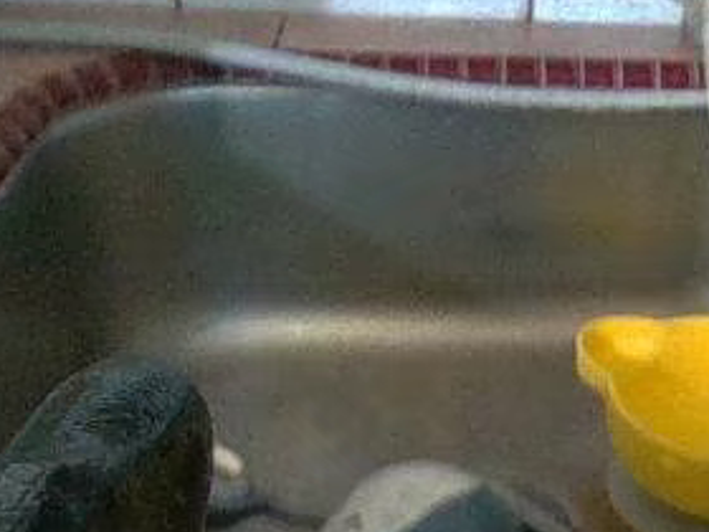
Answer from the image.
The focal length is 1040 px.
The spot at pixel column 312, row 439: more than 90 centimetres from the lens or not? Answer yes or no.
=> No
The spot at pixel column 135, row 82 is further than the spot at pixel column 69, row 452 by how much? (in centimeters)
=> Approximately 40.5 centimetres
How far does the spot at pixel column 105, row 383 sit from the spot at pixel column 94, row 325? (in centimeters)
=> Approximately 38.9 centimetres
